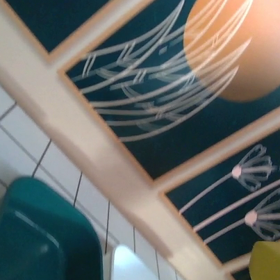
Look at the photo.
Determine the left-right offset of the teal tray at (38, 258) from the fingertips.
Left: 0.10 m
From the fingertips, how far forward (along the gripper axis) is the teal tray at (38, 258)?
0.19 m
